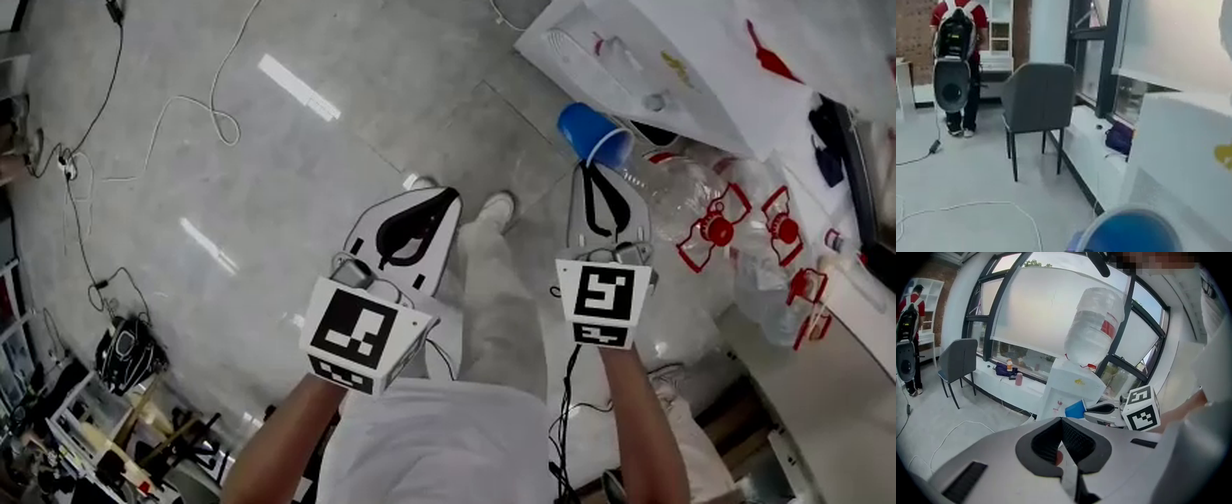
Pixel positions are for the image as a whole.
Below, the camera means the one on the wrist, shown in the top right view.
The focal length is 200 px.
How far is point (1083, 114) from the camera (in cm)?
162.5
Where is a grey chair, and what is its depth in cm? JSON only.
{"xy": [1032, 98], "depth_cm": 102.4}
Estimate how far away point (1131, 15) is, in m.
1.203
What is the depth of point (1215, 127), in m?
0.159
